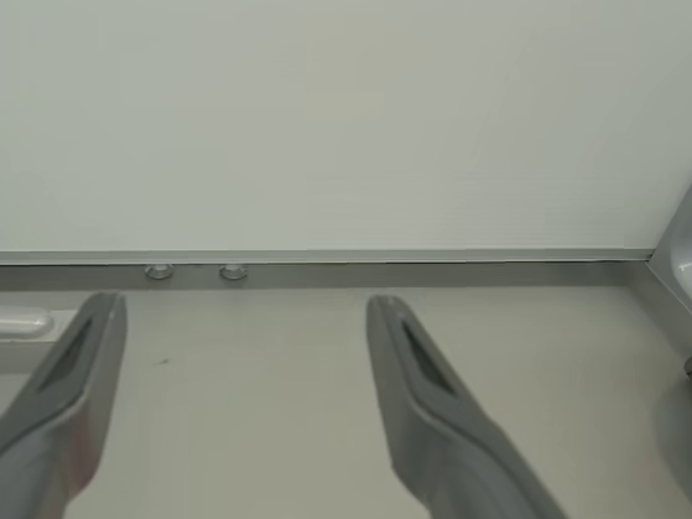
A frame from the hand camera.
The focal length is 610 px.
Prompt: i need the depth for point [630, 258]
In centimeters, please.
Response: 87.4 centimeters

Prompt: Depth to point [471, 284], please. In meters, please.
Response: 0.879 meters

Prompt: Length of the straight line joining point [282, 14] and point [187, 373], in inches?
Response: 15.4 inches

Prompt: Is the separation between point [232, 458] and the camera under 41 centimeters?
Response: no

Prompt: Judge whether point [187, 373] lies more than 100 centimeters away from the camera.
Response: no

